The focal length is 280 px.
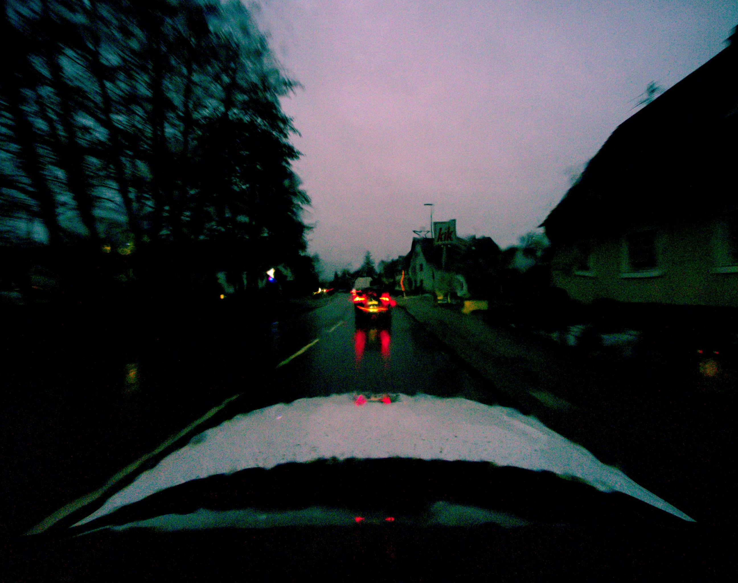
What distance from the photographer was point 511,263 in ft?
86.3

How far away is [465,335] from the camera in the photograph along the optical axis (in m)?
8.02

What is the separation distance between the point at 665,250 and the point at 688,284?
1.13 meters

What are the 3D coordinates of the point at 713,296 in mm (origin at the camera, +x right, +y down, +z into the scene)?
(7939, 160, 6462)

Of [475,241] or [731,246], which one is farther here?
[475,241]

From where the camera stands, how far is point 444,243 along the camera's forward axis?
70.9ft

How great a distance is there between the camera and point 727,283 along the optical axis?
6216 millimetres

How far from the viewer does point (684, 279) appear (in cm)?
711

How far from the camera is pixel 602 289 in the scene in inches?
390

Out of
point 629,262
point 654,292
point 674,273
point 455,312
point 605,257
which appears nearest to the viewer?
point 674,273

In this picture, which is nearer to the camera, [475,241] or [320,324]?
[320,324]

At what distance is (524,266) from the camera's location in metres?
26.8

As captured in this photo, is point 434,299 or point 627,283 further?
point 434,299

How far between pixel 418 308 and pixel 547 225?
369 inches

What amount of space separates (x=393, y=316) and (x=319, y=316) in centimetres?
442

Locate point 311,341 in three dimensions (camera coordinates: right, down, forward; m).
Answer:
(-1.79, 1.43, 7.84)

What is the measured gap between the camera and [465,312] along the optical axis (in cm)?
1528

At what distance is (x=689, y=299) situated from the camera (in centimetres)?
702

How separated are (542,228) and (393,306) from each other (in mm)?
7719

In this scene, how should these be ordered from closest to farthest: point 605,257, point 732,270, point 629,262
point 732,270 → point 629,262 → point 605,257

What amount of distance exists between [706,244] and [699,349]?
17.9ft

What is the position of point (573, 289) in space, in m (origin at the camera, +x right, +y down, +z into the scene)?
(8.30, 0.00, 11.49)

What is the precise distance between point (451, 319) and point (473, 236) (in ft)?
154
